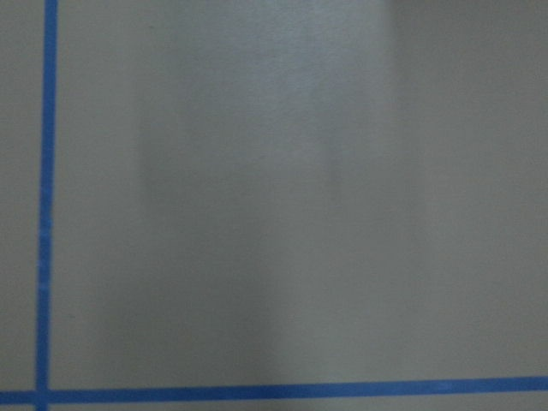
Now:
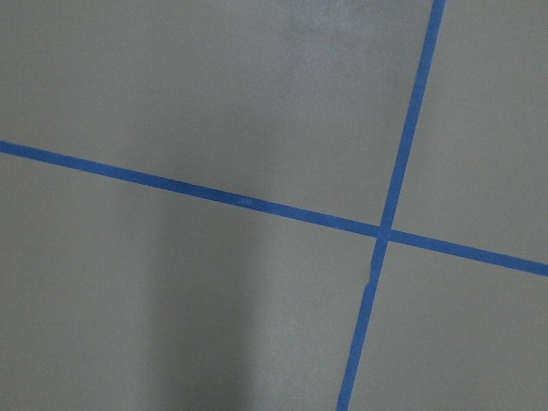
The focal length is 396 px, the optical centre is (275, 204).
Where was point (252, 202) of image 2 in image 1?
[455, 382]
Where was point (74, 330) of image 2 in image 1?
out of view
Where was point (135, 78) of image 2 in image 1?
[275, 270]
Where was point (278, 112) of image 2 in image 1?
[455, 266]
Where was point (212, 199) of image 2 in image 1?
[407, 392]
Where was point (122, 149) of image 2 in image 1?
[281, 360]
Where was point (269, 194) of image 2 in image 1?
[472, 367]
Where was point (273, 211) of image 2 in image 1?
[484, 387]
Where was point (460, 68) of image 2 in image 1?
out of view
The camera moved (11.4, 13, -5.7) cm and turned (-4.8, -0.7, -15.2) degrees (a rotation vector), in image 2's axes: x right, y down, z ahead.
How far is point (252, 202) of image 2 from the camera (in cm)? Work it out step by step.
Match in image 1: (455, 382)
Lens distortion: small
Without the rotation = (455, 382) rotated by (4.8, 0.7, 15.2) degrees = (407, 384)
Shift in y = 384 - 202 = 182 px
Pixels from centre = 384 - 204 = 180 px
Depth = (focal length * move down - pixels from centre * move ahead) / shift = (396 * 13 - 180 * (-5.7)) / 182 = (5148 - (-1026)) / 182 = 6174 / 182 = 33.9 cm
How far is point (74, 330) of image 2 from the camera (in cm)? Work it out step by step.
Match in image 1: out of view, so can't triangulate
Depth ~ 34.5 cm
